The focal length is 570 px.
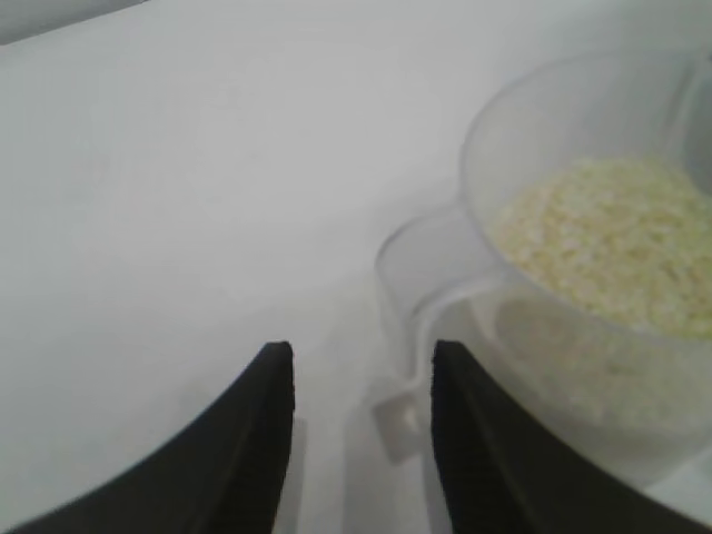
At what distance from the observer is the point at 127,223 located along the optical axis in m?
0.244

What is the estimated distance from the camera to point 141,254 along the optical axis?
231 mm

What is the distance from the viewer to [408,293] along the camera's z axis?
0.199 meters

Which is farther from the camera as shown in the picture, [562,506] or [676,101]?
[676,101]

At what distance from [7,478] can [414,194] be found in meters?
0.169

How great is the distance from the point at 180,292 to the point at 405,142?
11.4 cm

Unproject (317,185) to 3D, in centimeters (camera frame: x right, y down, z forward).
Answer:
(-1.9, -2.8, 24.4)

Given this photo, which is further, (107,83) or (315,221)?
(107,83)

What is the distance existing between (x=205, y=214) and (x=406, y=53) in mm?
137

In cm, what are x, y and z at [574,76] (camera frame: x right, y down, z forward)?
(9.9, -8.2, 27.0)

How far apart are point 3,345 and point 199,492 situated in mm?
181

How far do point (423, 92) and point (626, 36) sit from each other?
10.5 centimetres

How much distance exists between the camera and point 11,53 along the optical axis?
34.7 centimetres

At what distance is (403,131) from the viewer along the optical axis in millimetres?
259

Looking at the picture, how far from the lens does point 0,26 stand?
0.338m

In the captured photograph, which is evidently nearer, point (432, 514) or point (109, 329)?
point (432, 514)

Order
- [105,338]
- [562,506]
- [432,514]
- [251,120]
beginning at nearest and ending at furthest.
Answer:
[562,506] → [432,514] → [105,338] → [251,120]

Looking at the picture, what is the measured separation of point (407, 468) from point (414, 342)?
0.133ft

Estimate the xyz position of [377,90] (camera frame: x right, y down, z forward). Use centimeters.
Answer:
(0.7, -7.9, 28.2)

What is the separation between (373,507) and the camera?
0.516 ft

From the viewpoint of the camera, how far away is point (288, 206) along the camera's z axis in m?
0.238

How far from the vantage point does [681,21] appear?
11.21 inches

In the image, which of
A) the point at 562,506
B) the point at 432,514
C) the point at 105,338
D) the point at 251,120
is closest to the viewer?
the point at 562,506
